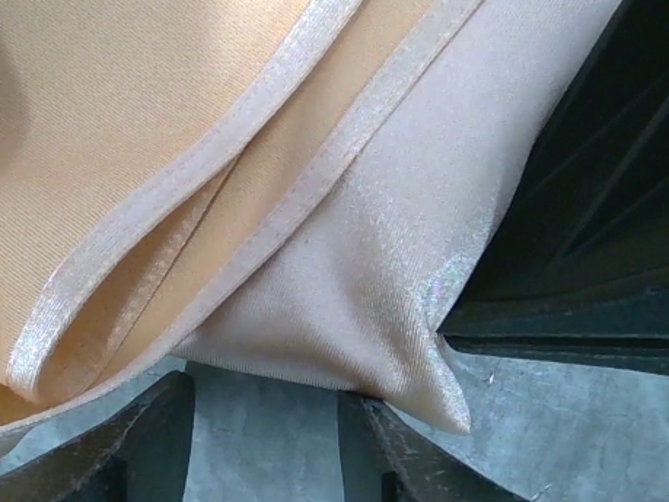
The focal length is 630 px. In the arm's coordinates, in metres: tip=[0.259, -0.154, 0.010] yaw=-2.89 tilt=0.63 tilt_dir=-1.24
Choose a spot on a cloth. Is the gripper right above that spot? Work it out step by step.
Cloth: pixel (92, 164)
Going straight down, the gripper lands at: (264, 382)
Gap right in the picture ≈ -0.036 m
Gap up in the picture ≈ 0.050 m
Picture right, in the arm's axes = (cos(yaw), sin(yaw)) = (cos(-2.89), sin(-2.89)) = (-0.969, -0.249)
Picture up, in the arm's axes = (-sin(yaw), cos(yaw)) = (0.249, -0.969)
Move = gap right × picture right + gap up × picture up = -0.036 × (-0.969, -0.249) + 0.050 × (0.249, -0.969) = (0.047, -0.039) m
New position = tip + move = (0.259, -0.154) + (0.047, -0.039) = (0.306, -0.193) m
Distance to move = √(0.047² + (-0.039)²) = 0.061 m
Lined up (within 0.02 m)? 0.061 ≥ 0.02, so no
